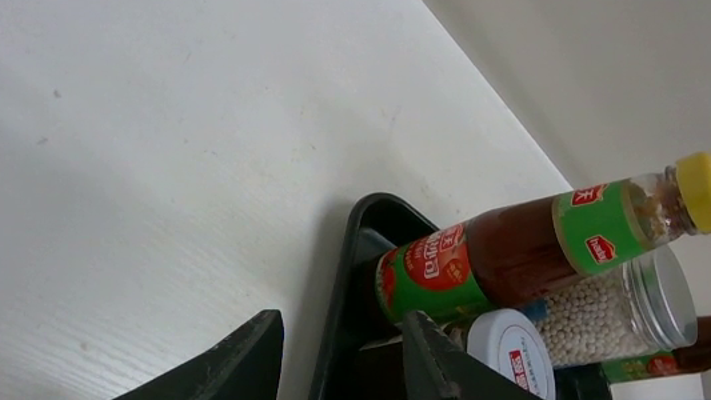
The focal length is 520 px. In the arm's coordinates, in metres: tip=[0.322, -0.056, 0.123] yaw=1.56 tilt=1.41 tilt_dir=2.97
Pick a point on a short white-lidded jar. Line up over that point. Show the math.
Short white-lidded jar: pixel (635, 310)
Spot straight below the gripper: (162, 385)
Offset right in the picture ≈ 0.174 m
Offset up in the picture ≈ 0.043 m
Picture right, in the arm's axes = (cos(yaw), sin(yaw)) = (cos(1.56), sin(1.56)) = (0.011, 1.000)
Picture up, in the arm's axes = (-sin(yaw), cos(yaw)) = (-1.000, 0.011)
Move = offset right × picture right + offset up × picture up = 0.174 × (0.011, 1.000) + 0.043 × (-1.000, 0.011) = (-0.041, 0.174) m
Target = tip + move = (0.322, -0.056) + (-0.041, 0.174) = (0.281, 0.118) m
Length of the move = √((-0.041)² + 0.174²) = 0.179 m
Lined up before the move (within 0.02 m)? 0.179 ≥ 0.02, so no
